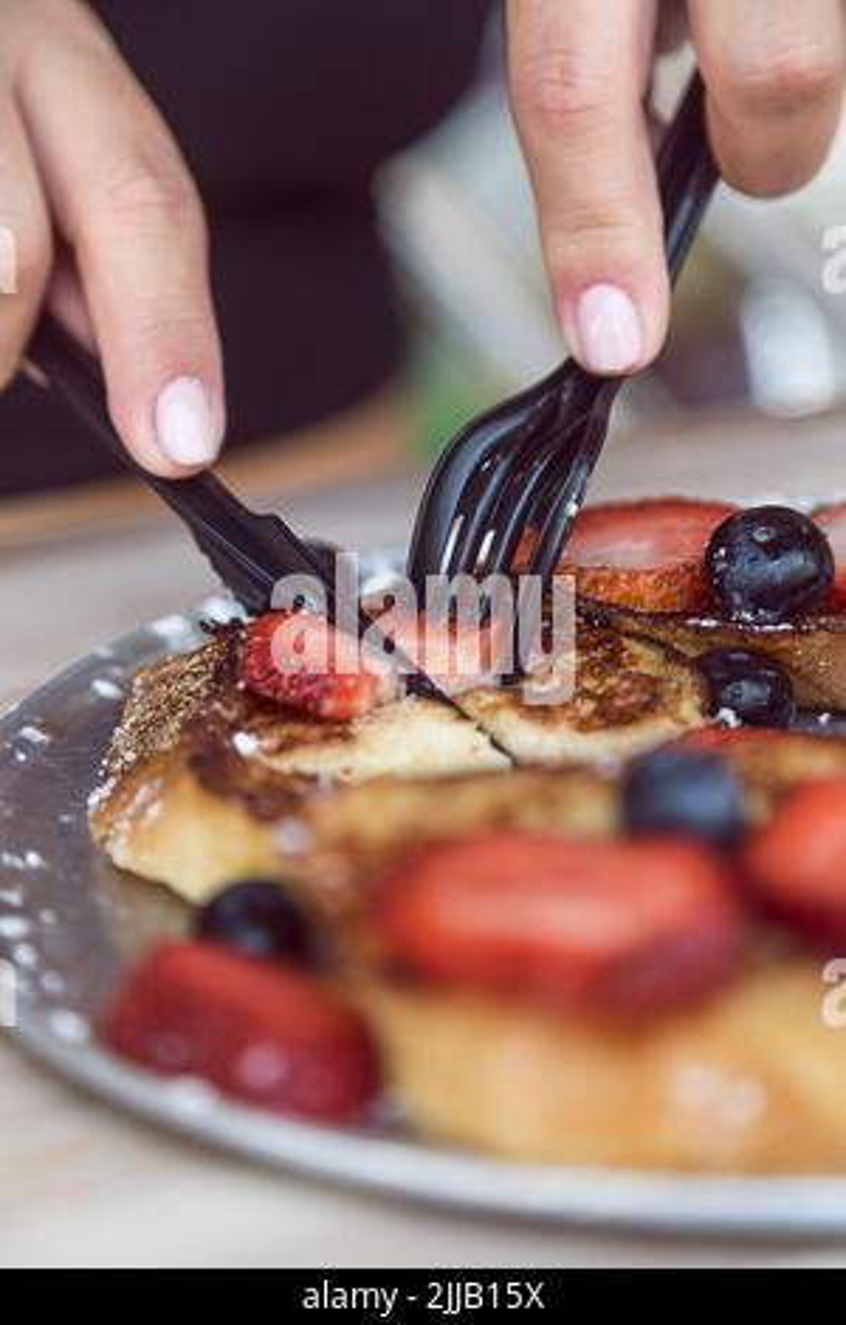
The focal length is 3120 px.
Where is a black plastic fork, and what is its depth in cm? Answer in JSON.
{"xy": [551, 418], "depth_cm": 39.5}
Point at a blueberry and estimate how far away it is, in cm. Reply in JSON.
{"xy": [768, 565], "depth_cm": 38.9}
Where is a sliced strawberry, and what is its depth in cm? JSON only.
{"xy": [565, 920], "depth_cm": 28.6}
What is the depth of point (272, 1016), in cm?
29.5
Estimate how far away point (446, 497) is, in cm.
38.9
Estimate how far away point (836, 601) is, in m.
0.401
